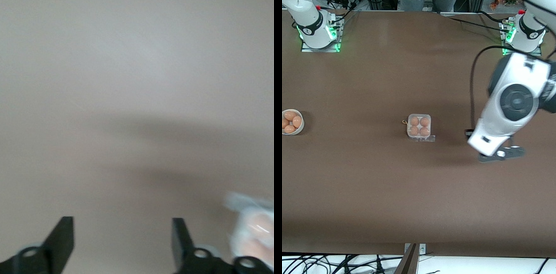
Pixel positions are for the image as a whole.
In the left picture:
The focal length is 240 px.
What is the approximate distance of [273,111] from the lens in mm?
392

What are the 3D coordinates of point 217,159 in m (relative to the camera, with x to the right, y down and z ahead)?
(0.138, 0.039, 0.417)

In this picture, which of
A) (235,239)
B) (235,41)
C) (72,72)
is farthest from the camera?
(235,239)

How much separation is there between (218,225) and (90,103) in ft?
1.040

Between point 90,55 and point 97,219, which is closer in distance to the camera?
point 90,55

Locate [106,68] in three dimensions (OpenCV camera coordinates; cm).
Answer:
(-5.0, -11.4, 40.3)

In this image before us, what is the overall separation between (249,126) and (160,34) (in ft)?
0.685

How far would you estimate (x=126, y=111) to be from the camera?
1.362ft

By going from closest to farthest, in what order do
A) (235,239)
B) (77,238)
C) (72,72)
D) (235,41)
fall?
(235,41) → (72,72) → (235,239) → (77,238)

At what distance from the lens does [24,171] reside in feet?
1.497

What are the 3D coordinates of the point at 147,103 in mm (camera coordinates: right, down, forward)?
(18, -56, 409)

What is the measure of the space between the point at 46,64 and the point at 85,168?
0.193 meters

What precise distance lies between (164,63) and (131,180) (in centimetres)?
21.0

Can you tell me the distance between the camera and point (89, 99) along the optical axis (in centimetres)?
41.7

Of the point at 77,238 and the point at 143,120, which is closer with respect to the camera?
the point at 143,120

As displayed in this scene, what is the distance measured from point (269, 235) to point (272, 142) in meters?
0.154

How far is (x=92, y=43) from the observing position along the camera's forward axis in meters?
0.397

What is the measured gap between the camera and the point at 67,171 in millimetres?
448

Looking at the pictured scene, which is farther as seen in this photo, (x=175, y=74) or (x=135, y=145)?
(x=135, y=145)

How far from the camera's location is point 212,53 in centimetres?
38.3

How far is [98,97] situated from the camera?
41.4 centimetres

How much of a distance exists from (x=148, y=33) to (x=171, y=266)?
1.396ft

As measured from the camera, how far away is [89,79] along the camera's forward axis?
41.0 cm
